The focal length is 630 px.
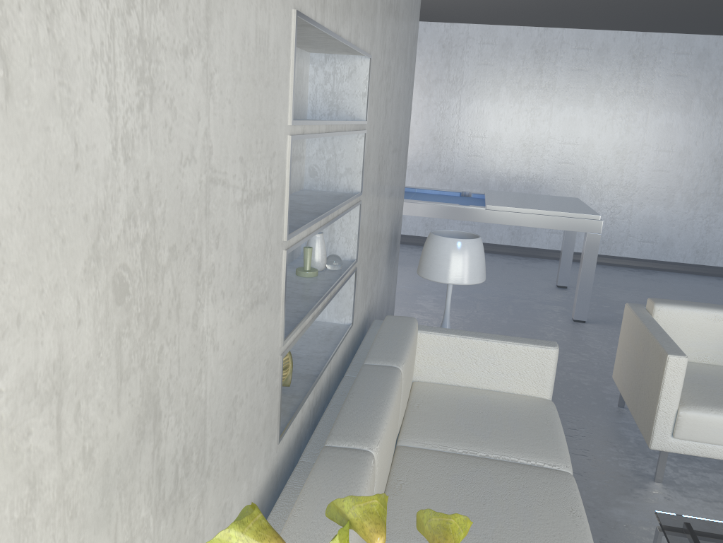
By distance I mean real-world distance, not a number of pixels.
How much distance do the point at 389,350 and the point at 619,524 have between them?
116 centimetres

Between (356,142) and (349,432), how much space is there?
106 centimetres

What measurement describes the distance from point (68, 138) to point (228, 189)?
1.39 feet

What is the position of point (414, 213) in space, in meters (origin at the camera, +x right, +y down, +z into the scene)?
(0.42, -0.46, 4.98)

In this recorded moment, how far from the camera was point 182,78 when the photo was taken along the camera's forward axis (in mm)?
837

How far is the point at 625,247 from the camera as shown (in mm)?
7048

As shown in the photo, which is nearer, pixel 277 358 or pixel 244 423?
pixel 244 423

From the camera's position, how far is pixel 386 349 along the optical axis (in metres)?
2.27

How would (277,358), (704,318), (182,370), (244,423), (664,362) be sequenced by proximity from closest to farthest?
1. (182,370)
2. (244,423)
3. (277,358)
4. (664,362)
5. (704,318)

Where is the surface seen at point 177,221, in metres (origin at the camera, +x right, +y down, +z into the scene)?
(-0.26, -0.07, 0.87)

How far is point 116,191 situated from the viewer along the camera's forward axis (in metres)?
0.71

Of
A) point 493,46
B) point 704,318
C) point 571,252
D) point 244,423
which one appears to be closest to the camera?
point 244,423

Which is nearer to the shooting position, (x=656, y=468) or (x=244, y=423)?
(x=244, y=423)

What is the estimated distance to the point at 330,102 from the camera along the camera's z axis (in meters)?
2.22

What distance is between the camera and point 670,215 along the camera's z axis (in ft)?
22.6

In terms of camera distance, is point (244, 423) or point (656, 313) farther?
point (656, 313)

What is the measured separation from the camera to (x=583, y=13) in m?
5.74

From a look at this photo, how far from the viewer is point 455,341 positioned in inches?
105

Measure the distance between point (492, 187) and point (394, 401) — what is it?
5617 millimetres

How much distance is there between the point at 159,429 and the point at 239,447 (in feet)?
1.25

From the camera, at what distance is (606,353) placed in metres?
4.29

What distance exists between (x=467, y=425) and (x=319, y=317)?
2.26 ft

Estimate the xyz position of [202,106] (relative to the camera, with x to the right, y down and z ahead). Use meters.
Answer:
(-0.23, -0.24, 0.91)
